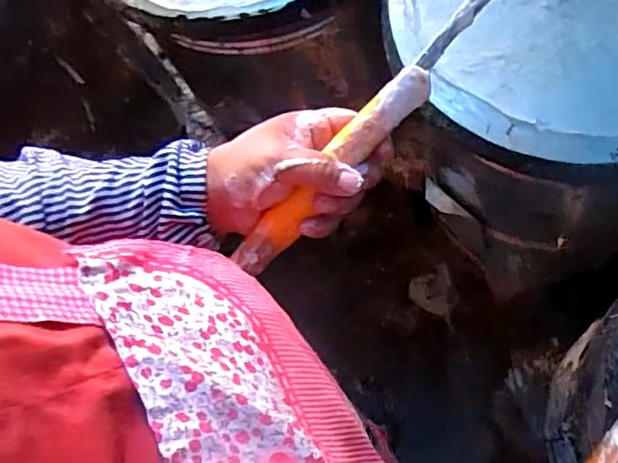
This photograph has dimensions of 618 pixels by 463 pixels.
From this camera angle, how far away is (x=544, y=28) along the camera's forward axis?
518 mm

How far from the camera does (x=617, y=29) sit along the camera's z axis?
50.7 centimetres

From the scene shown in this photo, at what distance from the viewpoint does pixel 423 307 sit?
4.374ft

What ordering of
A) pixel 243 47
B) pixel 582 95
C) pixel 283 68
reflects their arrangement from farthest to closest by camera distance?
pixel 283 68
pixel 243 47
pixel 582 95

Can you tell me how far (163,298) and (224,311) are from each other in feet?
0.090

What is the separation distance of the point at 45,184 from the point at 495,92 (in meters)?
0.366

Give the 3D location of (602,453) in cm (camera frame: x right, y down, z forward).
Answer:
(21.7, 16.4, 39.0)

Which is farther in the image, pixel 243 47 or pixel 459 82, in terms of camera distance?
pixel 243 47

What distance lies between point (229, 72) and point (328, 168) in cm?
50.7

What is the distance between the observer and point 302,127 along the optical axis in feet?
1.268

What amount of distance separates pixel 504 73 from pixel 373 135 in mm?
220

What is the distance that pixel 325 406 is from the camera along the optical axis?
0.970 ft

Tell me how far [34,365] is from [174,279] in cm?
7.6

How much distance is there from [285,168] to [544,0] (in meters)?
0.345

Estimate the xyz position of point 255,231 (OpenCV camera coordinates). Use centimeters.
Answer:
(-3.1, 0.0, 39.3)

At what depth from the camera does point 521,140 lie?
1.630ft

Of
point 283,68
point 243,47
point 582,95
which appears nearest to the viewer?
point 582,95

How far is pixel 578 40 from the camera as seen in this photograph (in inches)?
20.23

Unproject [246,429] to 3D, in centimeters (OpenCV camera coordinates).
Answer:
(-2.2, 7.8, 23.6)

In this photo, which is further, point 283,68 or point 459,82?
point 283,68

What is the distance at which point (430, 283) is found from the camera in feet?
4.342

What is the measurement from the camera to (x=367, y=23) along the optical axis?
0.690m
